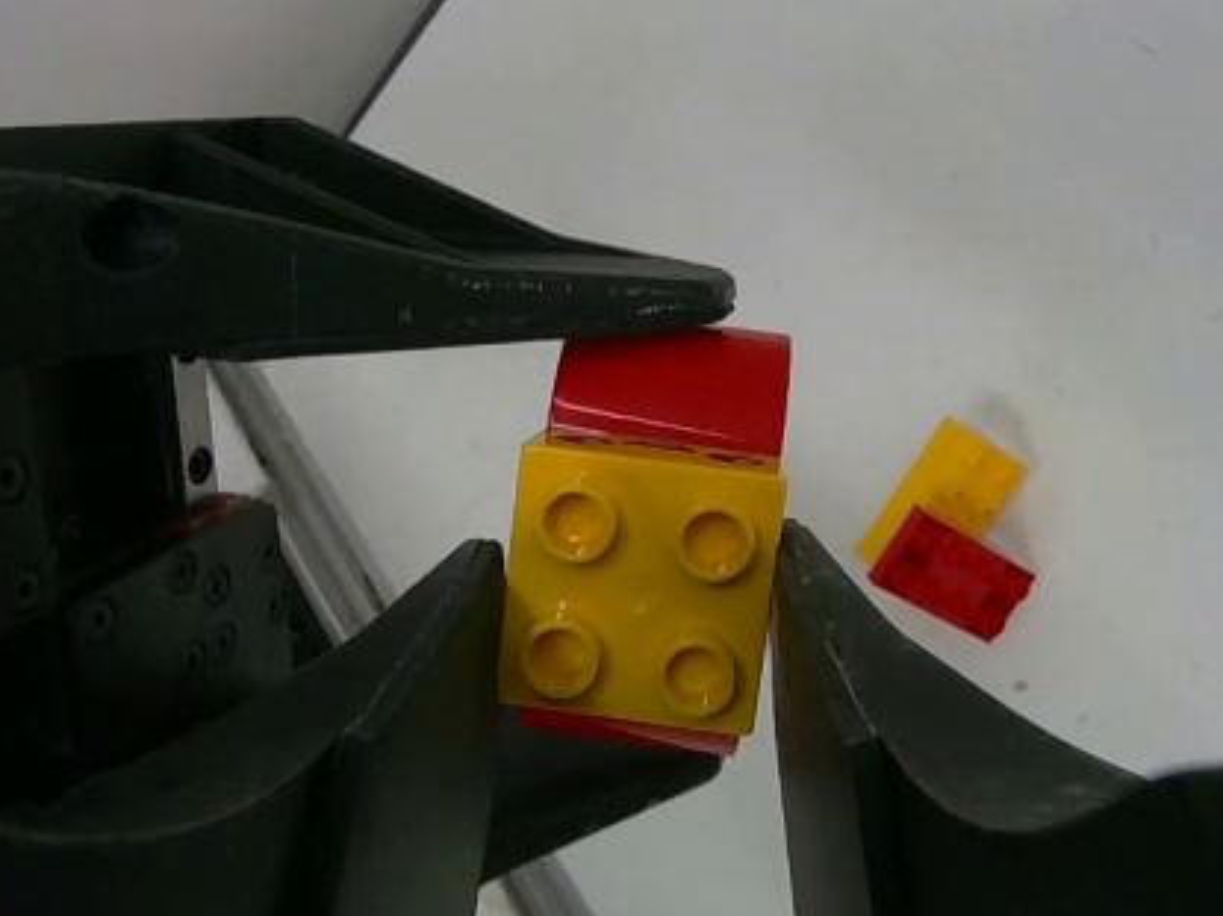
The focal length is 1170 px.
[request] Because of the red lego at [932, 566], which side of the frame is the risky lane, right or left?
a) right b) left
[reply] a
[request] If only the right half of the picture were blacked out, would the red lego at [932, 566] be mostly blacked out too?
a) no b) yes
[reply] b
